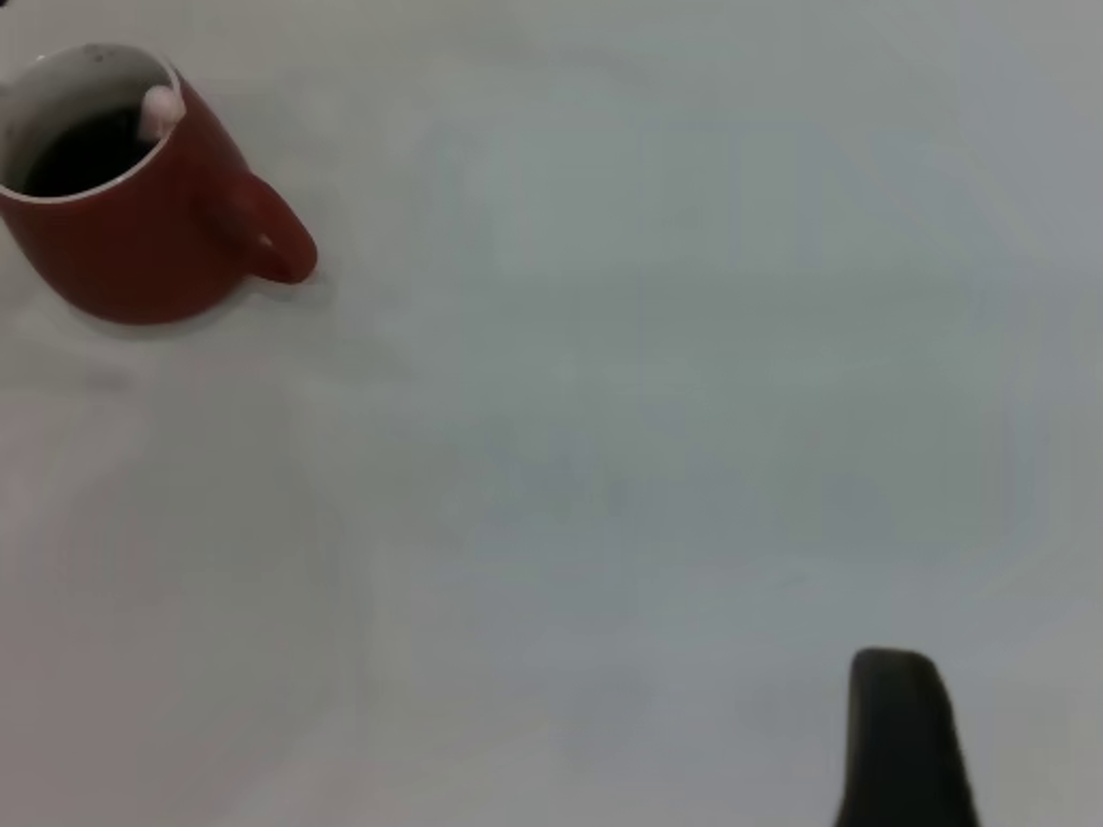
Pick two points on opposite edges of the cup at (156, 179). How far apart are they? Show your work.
Actual size ~ 9.8 cm
Endpoints: (39, 275), (222, 126)
Apparent size = sqrt((222 - 39)**2 + (275 - 126)**2) = 236 px
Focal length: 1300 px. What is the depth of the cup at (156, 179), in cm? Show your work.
Distance from the camera = focal length * actual size / apparent size = 1300 * 9.8 / 236 = 54.0 cm
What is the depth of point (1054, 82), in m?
0.623
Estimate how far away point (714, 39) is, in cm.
64.1
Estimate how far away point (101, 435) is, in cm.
54.2
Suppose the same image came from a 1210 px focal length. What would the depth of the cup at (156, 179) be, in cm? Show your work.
Distance from the camera = focal length * actual size / apparent size = 1210 * 9.8 / 236 = 50.2 cm
